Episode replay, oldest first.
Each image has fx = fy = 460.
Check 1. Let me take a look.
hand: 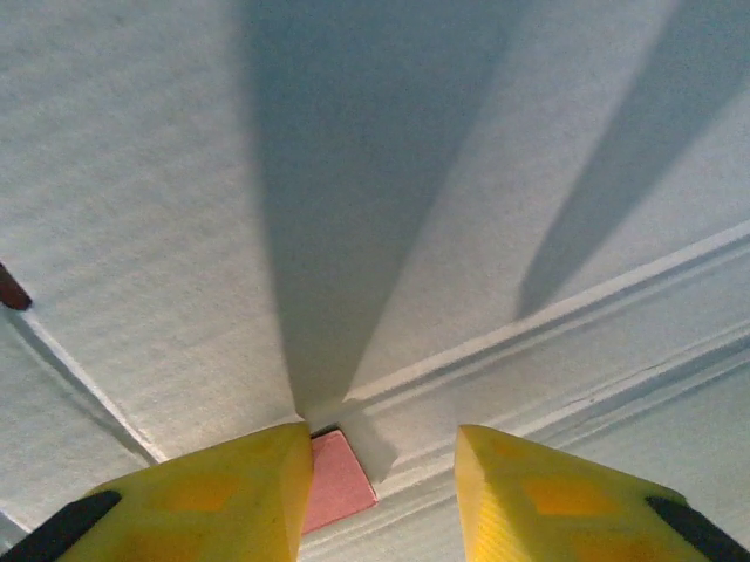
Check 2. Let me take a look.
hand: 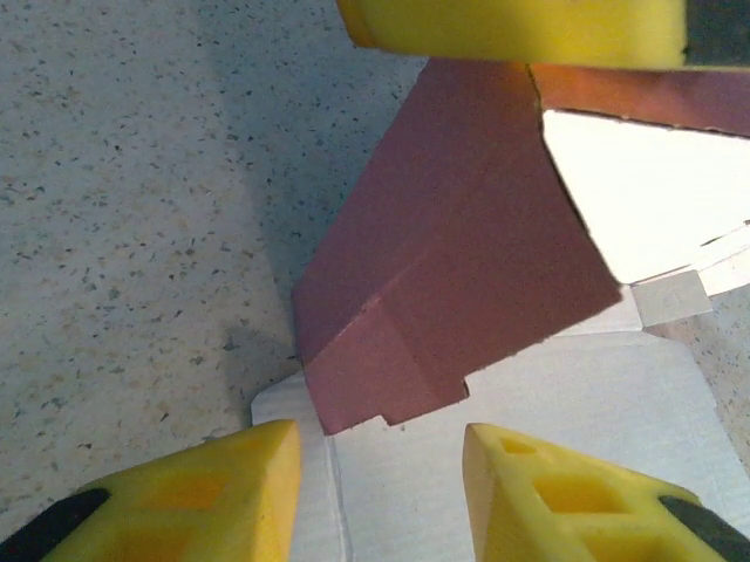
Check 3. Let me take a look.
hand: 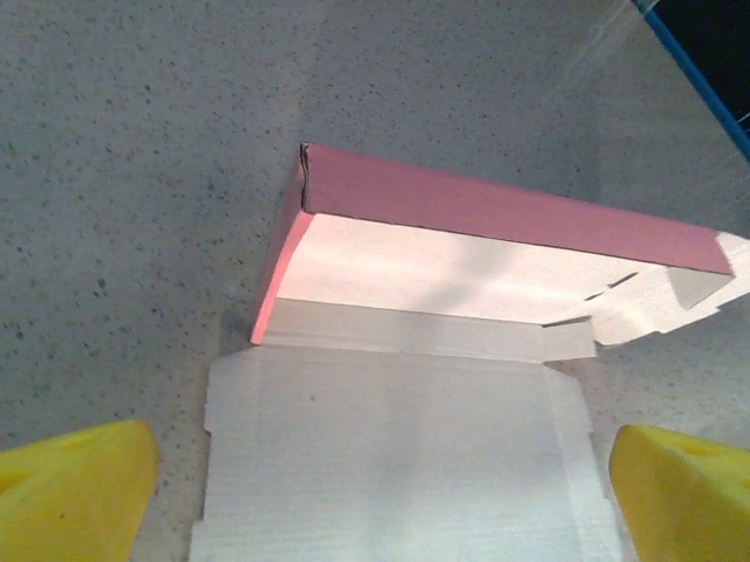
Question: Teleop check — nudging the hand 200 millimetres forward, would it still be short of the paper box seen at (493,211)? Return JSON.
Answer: {"value": false}

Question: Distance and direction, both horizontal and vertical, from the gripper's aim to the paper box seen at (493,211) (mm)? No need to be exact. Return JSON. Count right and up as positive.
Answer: {"right_mm": 40, "up_mm": 20}

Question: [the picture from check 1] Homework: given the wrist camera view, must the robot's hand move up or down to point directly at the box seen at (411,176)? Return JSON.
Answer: {"value": "up"}

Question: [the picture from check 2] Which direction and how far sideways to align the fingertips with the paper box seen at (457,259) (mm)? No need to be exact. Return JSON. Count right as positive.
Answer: {"right_mm": 13}

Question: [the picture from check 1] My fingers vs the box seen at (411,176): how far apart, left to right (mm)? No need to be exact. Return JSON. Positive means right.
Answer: {"right_mm": 5}

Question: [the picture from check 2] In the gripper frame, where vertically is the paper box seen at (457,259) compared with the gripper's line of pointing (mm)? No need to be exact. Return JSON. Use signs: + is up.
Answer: {"up_mm": 40}

